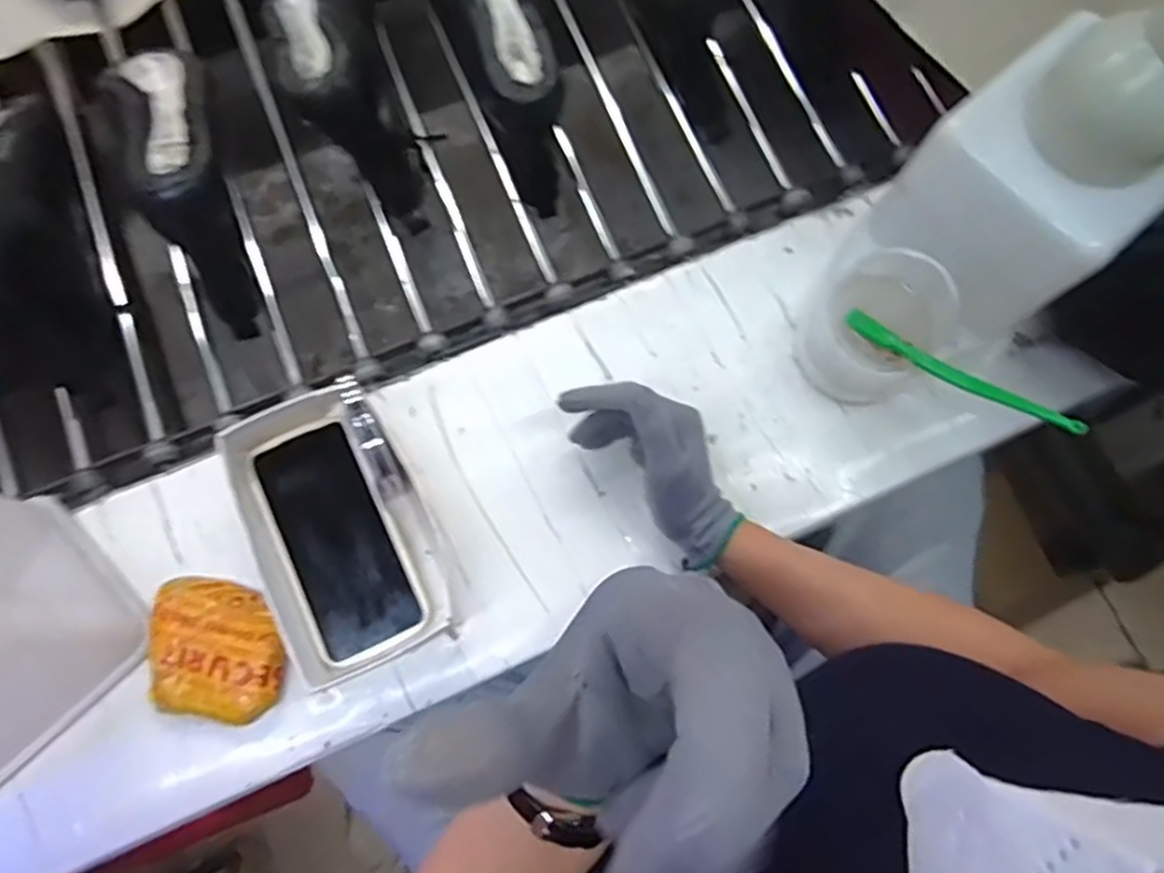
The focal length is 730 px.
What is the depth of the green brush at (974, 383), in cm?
49.2
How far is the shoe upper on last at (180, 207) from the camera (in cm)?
58.2
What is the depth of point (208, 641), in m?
0.49
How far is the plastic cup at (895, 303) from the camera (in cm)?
53.7
